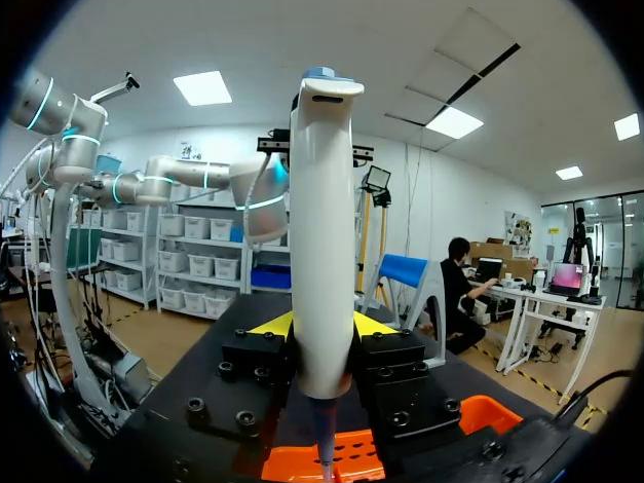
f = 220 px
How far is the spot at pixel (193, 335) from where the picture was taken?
I'd estimate 1.76 m.

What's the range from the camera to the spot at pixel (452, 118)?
Looks like 1.96 m.

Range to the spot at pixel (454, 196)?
It's roughly 3.01 m from the lens.

